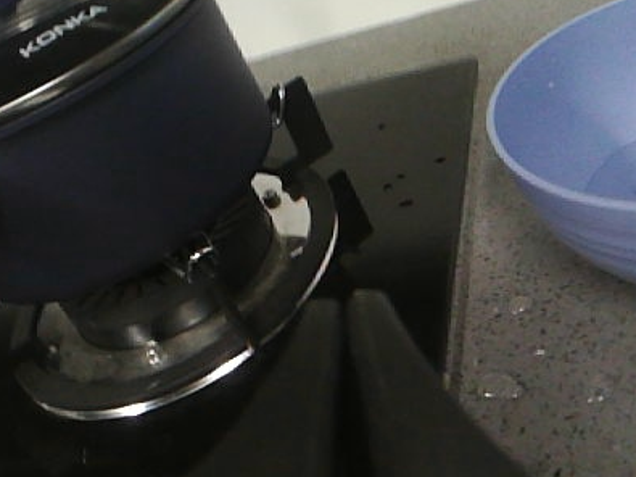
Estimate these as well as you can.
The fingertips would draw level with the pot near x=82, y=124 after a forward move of seven inches.
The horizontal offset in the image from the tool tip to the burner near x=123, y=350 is four inches to the left.
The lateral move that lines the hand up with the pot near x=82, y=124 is four inches to the left.
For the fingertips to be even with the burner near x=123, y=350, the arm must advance eight inches.
